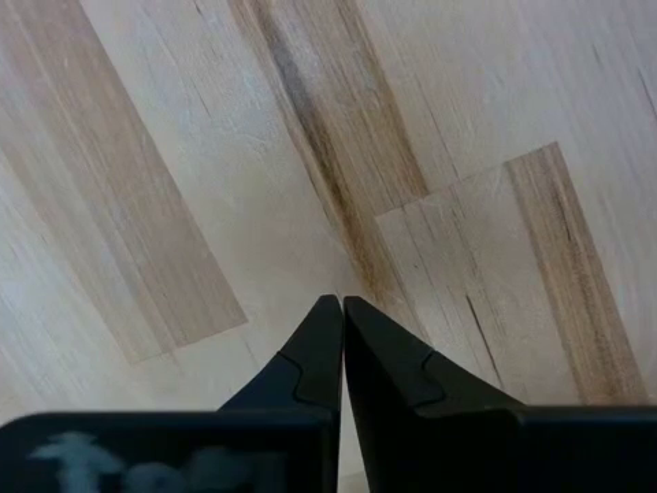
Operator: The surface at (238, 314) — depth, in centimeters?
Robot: The surface at (238, 314) is at a depth of 12.5 cm.
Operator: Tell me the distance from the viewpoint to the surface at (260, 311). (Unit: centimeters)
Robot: From where the picture was taken, the surface at (260, 311) is about 12.3 cm away.
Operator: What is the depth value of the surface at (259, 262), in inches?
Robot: The depth of the surface at (259, 262) is 4.7 in.
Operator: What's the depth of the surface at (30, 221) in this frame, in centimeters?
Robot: The distance from the camera to the surface at (30, 221) is 12.7 cm.
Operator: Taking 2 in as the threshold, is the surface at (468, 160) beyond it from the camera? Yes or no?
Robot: Yes.
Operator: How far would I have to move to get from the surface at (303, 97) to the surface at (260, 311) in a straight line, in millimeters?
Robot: The actual distance between the surface at (303, 97) and the surface at (260, 311) is close to 57 mm.
